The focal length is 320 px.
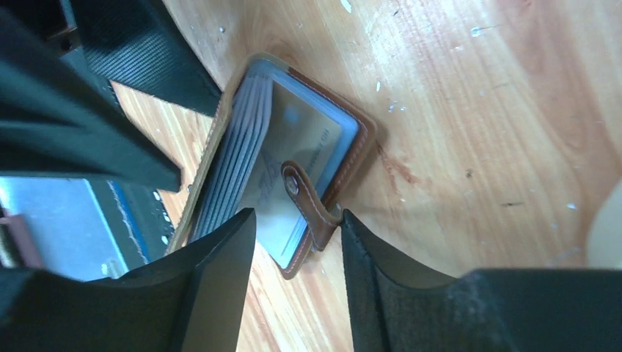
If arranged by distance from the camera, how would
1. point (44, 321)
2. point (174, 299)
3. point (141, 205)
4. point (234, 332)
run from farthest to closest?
point (141, 205)
point (234, 332)
point (174, 299)
point (44, 321)

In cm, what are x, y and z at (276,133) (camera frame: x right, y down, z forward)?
(-1.6, -2.0, 15.6)

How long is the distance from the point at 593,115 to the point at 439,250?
74 mm

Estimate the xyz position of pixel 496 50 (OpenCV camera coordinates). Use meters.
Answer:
(0.066, -0.043, 0.109)

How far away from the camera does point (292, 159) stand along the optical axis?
153mm

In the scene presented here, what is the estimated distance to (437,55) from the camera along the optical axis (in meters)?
0.120

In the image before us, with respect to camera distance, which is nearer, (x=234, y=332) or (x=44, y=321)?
(x=44, y=321)

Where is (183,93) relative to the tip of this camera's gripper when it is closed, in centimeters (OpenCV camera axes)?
(-5.5, -5.9, 0.5)

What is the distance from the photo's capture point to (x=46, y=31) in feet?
0.460

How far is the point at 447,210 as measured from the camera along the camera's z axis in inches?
5.24

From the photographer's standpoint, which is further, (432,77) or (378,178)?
(378,178)

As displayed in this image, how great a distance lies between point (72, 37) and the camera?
0.156m

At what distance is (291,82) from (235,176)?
51 mm

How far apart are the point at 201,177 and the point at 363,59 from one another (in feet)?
0.291

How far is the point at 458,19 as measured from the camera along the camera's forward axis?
11.3 cm

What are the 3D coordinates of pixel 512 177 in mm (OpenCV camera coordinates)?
(76, 1, 116)

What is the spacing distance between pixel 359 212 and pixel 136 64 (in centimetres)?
12.8

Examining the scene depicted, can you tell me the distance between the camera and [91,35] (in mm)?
144

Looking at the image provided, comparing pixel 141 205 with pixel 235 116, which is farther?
pixel 141 205

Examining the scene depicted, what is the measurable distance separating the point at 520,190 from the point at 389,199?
5.1cm

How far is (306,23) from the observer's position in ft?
0.482

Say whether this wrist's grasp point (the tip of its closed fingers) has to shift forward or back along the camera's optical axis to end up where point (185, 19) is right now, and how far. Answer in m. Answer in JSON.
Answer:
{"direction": "forward", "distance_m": 0.043}

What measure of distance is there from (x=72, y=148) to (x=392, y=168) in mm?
128

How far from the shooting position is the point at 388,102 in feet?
0.443

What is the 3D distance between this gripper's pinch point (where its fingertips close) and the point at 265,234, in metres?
0.031

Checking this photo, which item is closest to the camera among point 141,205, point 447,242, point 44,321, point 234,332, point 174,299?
point 44,321

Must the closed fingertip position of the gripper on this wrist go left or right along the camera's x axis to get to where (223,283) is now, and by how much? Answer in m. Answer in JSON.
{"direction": "left", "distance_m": 0.019}
